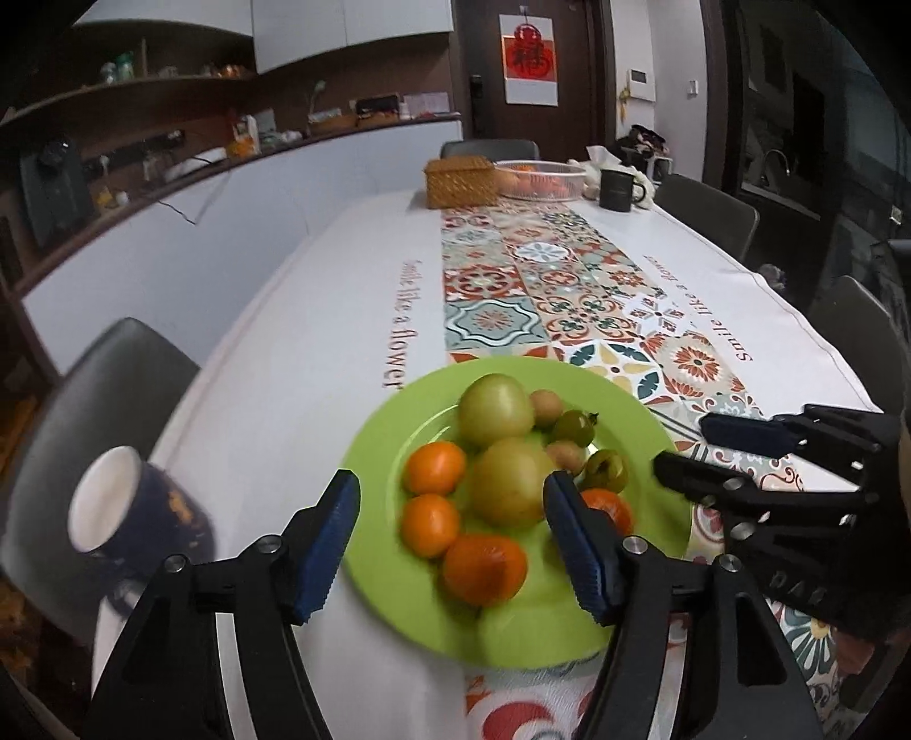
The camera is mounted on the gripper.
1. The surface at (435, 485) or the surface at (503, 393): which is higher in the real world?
The surface at (503, 393)
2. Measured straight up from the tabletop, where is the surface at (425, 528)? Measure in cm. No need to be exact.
Roughly 3cm
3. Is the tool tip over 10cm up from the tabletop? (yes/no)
No
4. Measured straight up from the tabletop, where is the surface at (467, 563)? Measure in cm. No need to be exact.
Roughly 4cm
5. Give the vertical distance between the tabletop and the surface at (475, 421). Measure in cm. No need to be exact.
Roughly 4cm
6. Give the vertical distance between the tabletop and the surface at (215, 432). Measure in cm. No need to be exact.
Roughly 0cm
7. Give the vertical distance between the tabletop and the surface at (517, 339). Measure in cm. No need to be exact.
Roughly 0cm
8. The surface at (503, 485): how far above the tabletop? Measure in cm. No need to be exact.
Roughly 4cm
